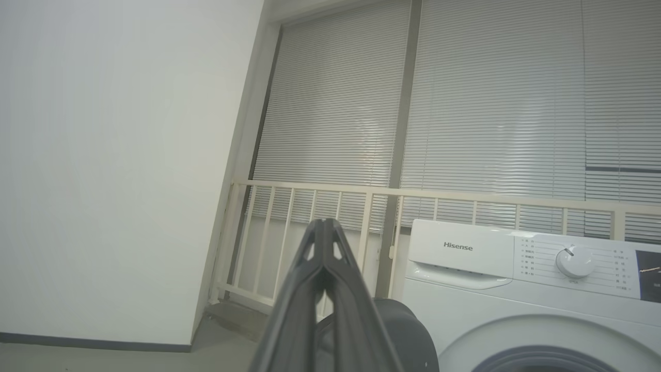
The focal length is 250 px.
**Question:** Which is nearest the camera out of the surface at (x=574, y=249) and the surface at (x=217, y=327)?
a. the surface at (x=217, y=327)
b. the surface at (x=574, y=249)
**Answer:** b. the surface at (x=574, y=249)

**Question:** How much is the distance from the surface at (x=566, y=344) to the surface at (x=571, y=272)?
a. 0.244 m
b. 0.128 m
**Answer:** b. 0.128 m

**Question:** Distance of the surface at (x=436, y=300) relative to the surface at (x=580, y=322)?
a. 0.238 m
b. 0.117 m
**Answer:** a. 0.238 m

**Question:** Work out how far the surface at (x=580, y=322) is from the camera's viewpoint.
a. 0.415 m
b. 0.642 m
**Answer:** a. 0.415 m

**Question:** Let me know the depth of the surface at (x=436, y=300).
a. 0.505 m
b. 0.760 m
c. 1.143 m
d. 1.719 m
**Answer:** a. 0.505 m

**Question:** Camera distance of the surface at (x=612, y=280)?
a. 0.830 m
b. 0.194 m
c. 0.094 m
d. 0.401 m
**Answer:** d. 0.401 m

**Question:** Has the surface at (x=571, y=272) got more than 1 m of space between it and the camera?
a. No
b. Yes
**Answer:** a. No

